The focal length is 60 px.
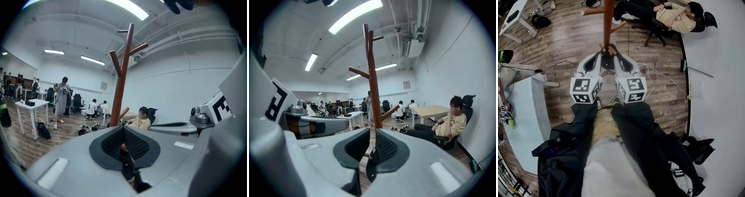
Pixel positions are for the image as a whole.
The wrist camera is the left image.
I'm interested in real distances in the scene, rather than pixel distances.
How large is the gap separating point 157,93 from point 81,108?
4.467m

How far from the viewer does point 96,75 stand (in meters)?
3.896

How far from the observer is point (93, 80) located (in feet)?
12.362

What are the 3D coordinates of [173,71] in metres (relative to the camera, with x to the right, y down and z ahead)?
(1.511, -0.795, 1.359)

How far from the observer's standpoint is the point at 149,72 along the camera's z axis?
210.3cm

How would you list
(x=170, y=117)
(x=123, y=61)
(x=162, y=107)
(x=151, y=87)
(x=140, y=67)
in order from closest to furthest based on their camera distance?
(x=123, y=61) < (x=170, y=117) < (x=162, y=107) < (x=151, y=87) < (x=140, y=67)

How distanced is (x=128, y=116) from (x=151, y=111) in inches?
28.94

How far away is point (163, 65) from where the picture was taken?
1.622m

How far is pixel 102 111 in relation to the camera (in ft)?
10.748

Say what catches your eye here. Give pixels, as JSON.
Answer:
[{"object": "dark strap", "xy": [126, 163]}]

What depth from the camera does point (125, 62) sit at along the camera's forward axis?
0.688 feet

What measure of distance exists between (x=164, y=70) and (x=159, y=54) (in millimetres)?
774

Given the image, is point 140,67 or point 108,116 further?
point 108,116

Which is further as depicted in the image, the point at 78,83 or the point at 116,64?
the point at 78,83

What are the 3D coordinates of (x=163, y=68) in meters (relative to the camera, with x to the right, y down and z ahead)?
(1.346, -1.015, 1.644)

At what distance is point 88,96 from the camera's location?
371.7 cm

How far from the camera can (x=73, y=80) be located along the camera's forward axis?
2.976 meters

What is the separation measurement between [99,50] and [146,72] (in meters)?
2.644
